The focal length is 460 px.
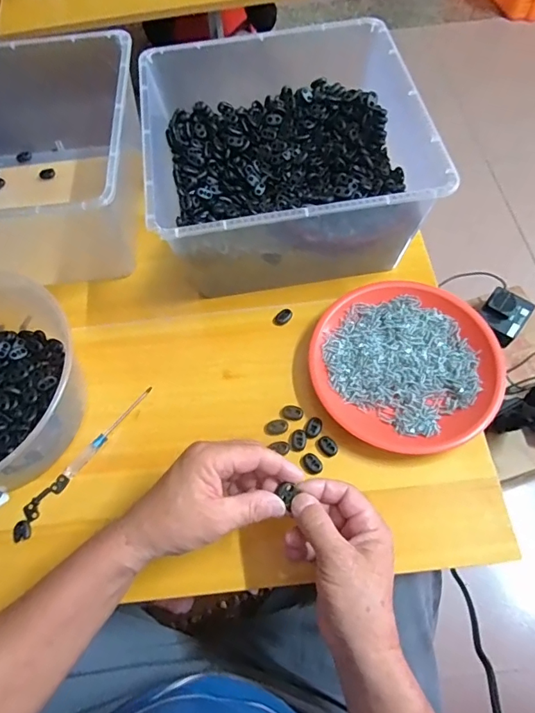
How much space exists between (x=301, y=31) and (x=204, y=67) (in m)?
0.128

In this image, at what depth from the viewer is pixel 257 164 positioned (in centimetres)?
61.1

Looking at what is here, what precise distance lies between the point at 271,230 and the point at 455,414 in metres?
0.269

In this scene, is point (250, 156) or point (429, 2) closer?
point (250, 156)

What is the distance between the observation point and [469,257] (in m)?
1.321

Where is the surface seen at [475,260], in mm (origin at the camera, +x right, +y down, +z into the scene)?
(589, -271, 1299)

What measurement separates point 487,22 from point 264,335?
6.340 feet

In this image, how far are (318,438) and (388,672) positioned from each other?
0.208 meters

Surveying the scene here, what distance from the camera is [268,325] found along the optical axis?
542mm

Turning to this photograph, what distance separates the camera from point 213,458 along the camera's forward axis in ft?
1.168

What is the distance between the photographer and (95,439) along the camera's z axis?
0.478m

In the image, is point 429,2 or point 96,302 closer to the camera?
point 96,302

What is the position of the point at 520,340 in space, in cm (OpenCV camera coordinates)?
(44.8, -2.8, 81.3)

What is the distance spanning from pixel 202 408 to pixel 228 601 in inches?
10.90

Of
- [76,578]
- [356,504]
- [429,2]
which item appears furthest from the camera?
[429,2]

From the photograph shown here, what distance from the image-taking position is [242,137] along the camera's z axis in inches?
24.21

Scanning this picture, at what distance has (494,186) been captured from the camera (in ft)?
4.220

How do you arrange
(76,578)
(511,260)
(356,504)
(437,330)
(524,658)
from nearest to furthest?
(76,578) < (356,504) < (437,330) < (524,658) < (511,260)

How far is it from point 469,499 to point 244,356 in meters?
0.273

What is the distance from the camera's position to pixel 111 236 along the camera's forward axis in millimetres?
609

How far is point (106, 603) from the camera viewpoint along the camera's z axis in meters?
0.346

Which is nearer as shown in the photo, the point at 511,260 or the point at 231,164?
the point at 231,164

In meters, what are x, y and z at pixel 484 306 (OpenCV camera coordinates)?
(0.382, -0.087, 0.807)
